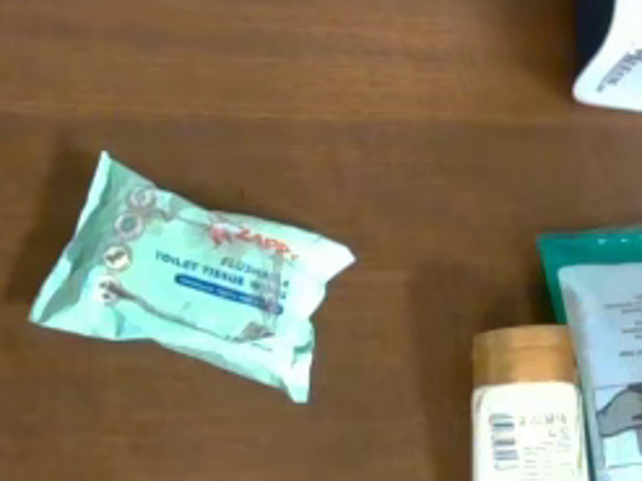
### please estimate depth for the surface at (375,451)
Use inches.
15.8 in.

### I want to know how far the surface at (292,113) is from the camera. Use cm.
44.2 cm.

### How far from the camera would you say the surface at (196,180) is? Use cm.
42.0 cm.

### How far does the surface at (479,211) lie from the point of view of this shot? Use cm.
45.0 cm.

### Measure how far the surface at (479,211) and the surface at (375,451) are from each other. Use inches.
5.4 in.

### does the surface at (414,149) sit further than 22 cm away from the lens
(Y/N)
Y.

